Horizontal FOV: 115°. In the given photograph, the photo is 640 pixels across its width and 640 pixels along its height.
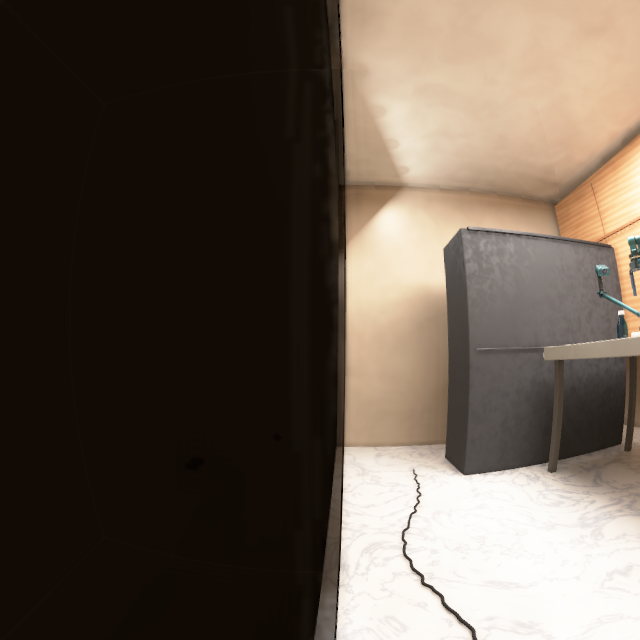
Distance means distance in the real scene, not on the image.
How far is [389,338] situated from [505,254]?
1195 millimetres

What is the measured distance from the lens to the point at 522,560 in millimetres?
741

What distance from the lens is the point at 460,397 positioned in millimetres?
1905

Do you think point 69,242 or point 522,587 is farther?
point 522,587

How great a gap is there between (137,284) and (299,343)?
0.291 metres

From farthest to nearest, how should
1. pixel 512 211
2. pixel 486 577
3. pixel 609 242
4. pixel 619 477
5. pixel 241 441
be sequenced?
pixel 512 211 > pixel 609 242 > pixel 619 477 > pixel 486 577 > pixel 241 441

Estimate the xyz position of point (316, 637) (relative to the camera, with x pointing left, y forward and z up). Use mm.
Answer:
(9, 531, -813)

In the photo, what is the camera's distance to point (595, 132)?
4.941ft

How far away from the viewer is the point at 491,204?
2.754 metres

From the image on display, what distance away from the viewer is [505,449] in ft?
5.562

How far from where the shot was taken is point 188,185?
9.2cm

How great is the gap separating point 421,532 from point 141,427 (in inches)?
55.88

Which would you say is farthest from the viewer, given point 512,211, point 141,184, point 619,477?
point 512,211

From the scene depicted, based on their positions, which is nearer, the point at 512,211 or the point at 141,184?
the point at 141,184

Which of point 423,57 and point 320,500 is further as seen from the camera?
point 423,57

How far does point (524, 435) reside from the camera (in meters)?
1.695

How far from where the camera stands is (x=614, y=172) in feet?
5.303

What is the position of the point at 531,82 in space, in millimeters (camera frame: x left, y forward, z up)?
(-1326, 1296, 1489)

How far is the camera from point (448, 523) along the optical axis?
1137 mm

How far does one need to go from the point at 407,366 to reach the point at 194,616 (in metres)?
2.686

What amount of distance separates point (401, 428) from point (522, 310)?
1394 mm

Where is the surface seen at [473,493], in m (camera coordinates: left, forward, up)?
(-0.832, 1.420, -0.940)

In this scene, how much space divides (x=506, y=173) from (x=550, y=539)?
2.821m
